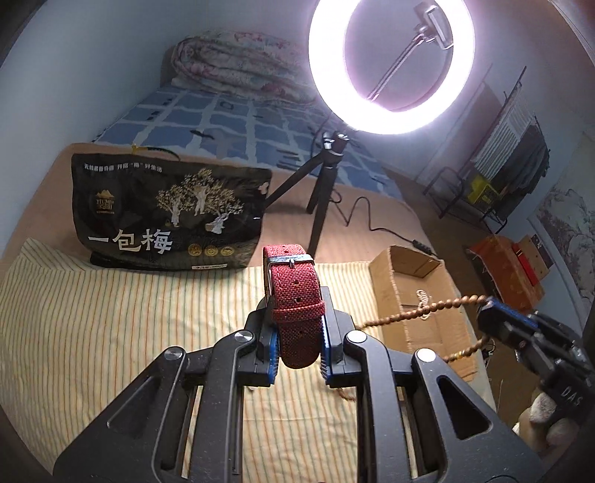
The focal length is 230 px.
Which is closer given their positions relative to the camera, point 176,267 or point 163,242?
point 163,242

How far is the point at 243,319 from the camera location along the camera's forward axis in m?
0.263

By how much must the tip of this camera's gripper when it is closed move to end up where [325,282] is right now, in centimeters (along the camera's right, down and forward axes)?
(4.2, 4.0, 21.9)

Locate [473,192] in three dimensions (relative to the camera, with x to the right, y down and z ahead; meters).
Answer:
(1.652, -0.398, 1.672)

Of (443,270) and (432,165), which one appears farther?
(432,165)

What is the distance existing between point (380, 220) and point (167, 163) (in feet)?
1.627

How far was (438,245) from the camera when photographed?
52.61 inches

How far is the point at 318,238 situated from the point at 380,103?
0.229 meters

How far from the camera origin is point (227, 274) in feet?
0.973

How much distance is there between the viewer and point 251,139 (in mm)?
614

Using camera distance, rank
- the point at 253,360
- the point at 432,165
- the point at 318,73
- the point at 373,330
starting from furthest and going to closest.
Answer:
1. the point at 432,165
2. the point at 373,330
3. the point at 318,73
4. the point at 253,360

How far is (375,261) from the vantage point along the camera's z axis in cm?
39.1

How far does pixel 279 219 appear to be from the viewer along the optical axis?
16.42 inches

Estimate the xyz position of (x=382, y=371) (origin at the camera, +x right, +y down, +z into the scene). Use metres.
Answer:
(0.028, 0.045, 0.061)

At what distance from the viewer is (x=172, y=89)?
2.367 feet

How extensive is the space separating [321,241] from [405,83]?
0.300 meters

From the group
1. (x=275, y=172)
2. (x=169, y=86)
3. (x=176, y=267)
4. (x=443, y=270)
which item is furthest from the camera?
(x=169, y=86)

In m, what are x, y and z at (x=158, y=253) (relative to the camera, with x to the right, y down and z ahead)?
(-0.164, 0.022, 0.233)

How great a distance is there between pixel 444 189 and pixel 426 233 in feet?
3.718

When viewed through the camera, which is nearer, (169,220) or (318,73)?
(318,73)

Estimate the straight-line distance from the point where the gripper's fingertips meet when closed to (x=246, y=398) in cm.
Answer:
16.7

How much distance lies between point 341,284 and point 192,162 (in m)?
0.280

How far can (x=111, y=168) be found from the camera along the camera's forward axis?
165mm

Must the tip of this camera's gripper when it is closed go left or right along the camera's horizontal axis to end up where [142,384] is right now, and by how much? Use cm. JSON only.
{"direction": "left", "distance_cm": 5.0}

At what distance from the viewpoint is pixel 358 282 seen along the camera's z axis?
377 millimetres

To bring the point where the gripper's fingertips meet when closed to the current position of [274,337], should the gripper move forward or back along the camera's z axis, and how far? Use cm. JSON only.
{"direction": "back", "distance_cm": 4.8}

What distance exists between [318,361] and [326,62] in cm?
34.0
